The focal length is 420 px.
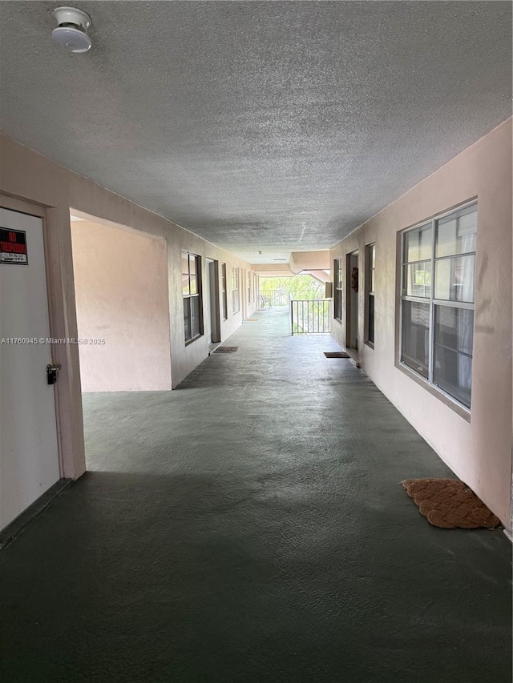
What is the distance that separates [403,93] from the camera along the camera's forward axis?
208 cm

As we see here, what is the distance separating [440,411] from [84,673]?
3.03m

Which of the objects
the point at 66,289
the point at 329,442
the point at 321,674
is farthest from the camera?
the point at 329,442

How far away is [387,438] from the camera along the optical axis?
4.07 metres

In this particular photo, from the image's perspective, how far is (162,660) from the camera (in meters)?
1.73

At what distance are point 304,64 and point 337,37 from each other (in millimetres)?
219

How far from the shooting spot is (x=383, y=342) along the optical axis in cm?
566

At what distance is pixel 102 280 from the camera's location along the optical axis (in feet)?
19.8

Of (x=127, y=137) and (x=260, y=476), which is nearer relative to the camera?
(x=127, y=137)

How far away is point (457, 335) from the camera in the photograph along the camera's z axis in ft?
11.3

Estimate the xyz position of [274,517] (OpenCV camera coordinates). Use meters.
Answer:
(0.12, 1.14, 2.75)

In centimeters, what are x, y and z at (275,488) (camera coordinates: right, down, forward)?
(14, 109, 313)

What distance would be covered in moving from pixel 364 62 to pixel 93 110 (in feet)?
4.54

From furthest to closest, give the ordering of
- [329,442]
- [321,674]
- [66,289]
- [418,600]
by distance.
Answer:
[329,442] → [66,289] → [418,600] → [321,674]

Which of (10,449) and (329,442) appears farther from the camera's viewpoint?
(329,442)

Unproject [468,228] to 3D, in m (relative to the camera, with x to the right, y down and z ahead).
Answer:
(1.58, -0.84, 3.16)

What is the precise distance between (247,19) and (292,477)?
2.86 metres

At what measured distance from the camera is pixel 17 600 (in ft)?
6.81

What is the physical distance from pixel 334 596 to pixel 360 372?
5.20 metres

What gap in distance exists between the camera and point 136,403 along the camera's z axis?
18.1 ft

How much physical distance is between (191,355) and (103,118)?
211 inches

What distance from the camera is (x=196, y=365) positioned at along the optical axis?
25.8 ft

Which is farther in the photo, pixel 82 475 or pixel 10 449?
pixel 82 475
